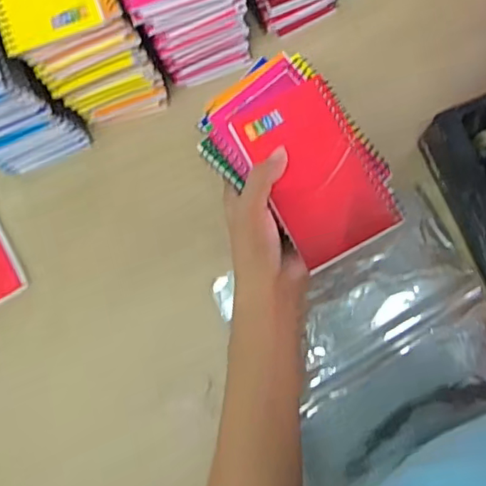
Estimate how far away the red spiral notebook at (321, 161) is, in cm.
42.9
